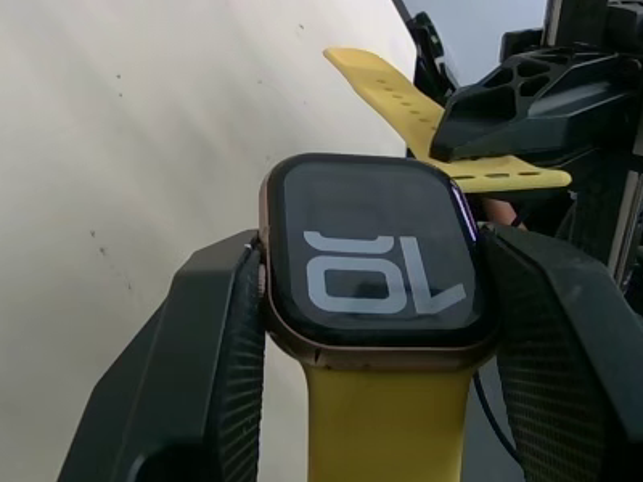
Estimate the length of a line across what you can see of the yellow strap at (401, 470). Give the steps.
Actual span ≈ 2.2 cm
Opposite edges: (310, 469), (459, 471)
Apparent span = √((459 - 310)² + (471 - 469)²) = 149 px
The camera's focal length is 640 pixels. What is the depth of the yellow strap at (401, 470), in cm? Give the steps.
Distance = focal length · actual span / apparent span = 640 · 2.2 / 149 = 9.4 cm
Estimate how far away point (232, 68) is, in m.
0.269
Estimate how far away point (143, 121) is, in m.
0.203
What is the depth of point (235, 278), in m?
0.084
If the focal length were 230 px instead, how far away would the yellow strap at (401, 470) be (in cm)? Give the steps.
Distance = focal length · actual span / apparent span = 230 · 2.2 / 149 = 3.4 cm
